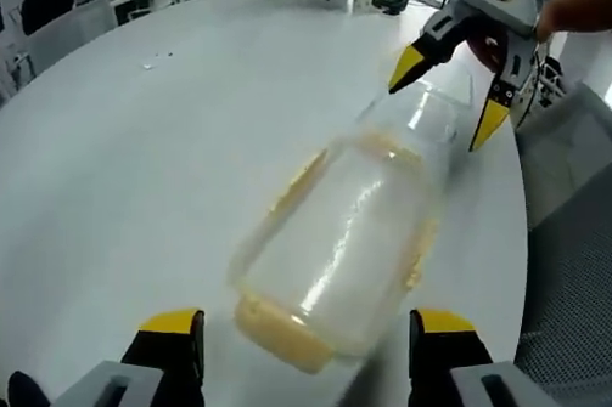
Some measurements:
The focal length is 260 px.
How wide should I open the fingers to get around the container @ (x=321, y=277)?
120 mm.

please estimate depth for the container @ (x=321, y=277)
163 mm.

